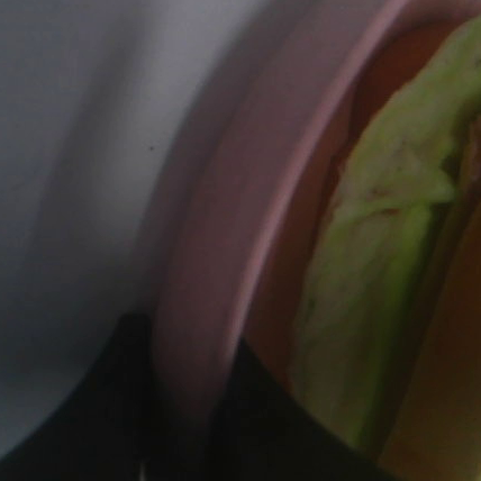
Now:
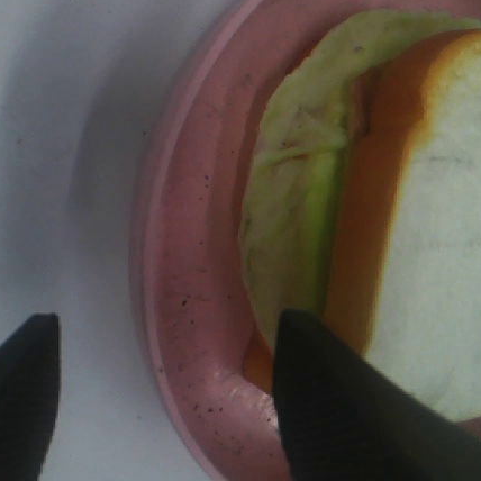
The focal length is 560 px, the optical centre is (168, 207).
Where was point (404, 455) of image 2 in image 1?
on the gripper
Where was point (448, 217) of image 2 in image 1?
out of view
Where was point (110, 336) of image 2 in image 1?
hidden
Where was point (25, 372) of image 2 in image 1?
on the gripper
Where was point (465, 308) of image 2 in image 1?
out of view
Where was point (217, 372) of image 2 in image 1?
hidden
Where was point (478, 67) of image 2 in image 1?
out of view
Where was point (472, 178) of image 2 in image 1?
out of view
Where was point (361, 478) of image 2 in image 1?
on the gripper
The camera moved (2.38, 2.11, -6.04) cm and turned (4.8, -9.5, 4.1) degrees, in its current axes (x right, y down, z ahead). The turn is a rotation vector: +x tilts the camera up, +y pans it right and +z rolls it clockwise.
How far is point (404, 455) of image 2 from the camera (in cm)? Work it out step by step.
In image 1: it moves with the camera, so can't triangulate
Estimated depth ≈ 6.8 cm
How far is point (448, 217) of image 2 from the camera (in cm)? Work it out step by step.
In image 1: out of view, so can't triangulate
Estimated depth ≈ 17.1 cm
